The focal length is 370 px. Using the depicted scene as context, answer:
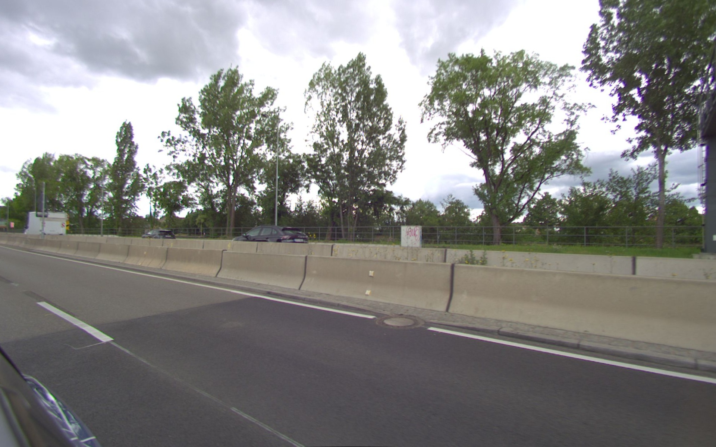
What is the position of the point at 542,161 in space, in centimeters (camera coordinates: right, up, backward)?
(1316, 414, -2583)

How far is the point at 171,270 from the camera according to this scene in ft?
35.8

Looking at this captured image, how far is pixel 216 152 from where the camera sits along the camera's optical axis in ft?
140

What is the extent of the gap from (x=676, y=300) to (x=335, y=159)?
31342 millimetres

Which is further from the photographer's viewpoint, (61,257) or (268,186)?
(268,186)

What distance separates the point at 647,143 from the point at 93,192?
88.1m

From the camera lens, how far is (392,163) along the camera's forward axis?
3703cm

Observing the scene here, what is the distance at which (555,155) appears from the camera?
2504cm

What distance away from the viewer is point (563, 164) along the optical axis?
95.1 ft

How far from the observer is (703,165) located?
16365mm

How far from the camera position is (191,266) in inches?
443

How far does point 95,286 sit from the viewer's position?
839 centimetres

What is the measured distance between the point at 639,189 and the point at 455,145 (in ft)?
42.4

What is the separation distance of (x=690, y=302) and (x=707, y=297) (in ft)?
0.51

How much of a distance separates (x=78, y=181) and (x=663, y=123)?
303ft

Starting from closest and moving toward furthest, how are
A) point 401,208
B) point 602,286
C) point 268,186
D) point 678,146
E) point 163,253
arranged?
point 602,286 < point 163,253 < point 678,146 < point 401,208 < point 268,186

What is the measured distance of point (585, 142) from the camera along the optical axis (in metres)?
26.1

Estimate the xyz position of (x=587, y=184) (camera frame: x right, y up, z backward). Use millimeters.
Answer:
(17238, 2722, -27292)

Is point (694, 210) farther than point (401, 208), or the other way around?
point (401, 208)

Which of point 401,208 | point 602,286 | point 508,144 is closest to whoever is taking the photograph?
point 602,286

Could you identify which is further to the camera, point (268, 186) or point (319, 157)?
point (268, 186)

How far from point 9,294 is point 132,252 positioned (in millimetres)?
7361

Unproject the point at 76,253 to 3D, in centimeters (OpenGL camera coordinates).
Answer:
(-1342, -145, -1807)
